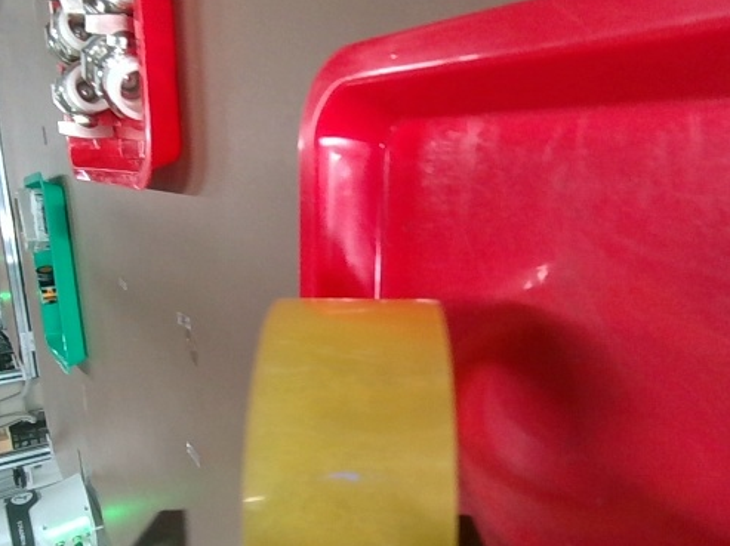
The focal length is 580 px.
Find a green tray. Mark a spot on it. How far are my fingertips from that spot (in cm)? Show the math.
Where the fingertips would meet: at (318, 537), depth ≈ 16.4 cm
Green tray: at (58, 286), depth ≈ 93.6 cm
Forward = object depth - fingertip depth = 93.6 - 16.4 = 77.2 cm
Right of the fingertips ≈ -47.8 cm
Down from the fingertips ≈ -13.0 cm
Straight-line distance = sqrt(forward^2 + right^2 + down^2) = sqrt(77.2^2 + (-47.8)^2 + (-13.0)^2) = 91.7 cm
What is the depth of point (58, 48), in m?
0.542
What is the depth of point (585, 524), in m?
0.187
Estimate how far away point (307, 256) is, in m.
0.248
